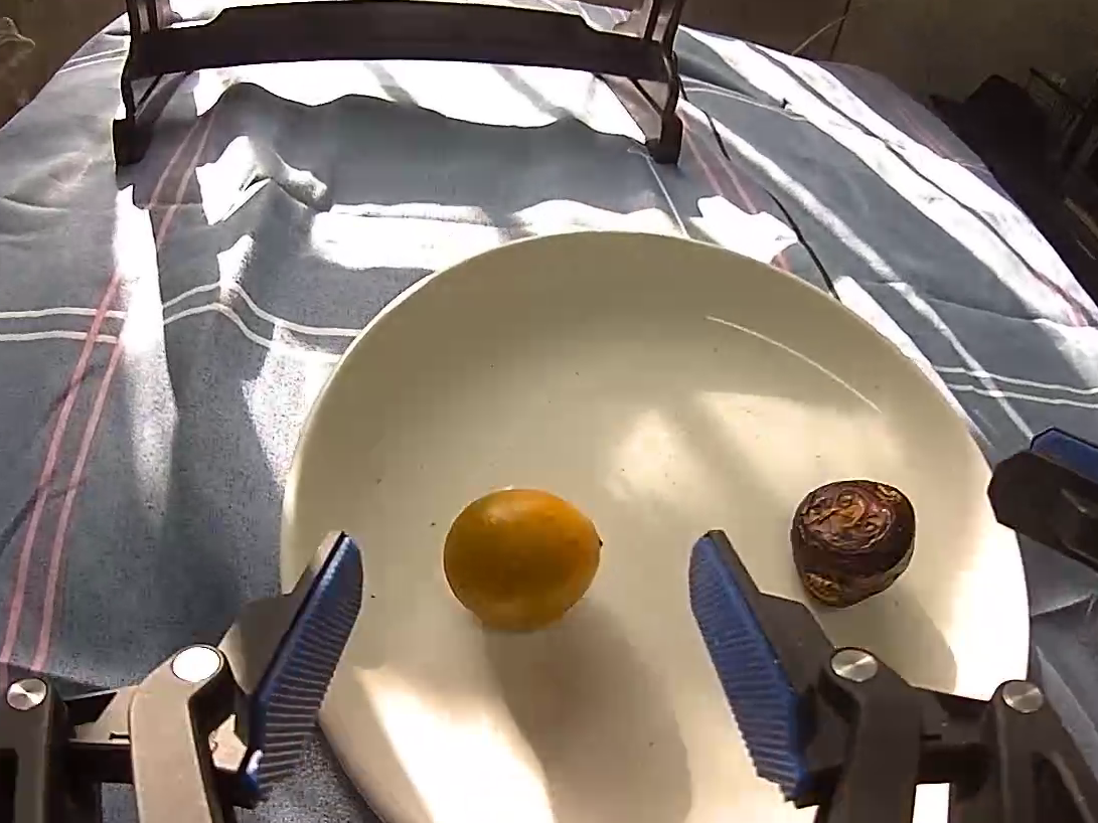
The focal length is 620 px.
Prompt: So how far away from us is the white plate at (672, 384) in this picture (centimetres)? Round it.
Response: Approximately 24 centimetres.

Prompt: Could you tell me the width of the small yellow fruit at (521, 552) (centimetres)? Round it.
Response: 4 centimetres or so.

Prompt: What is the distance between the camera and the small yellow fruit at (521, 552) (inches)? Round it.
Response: Around 6 inches.

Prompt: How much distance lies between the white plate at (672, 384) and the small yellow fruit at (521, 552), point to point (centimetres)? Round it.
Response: Looks like 12 centimetres.

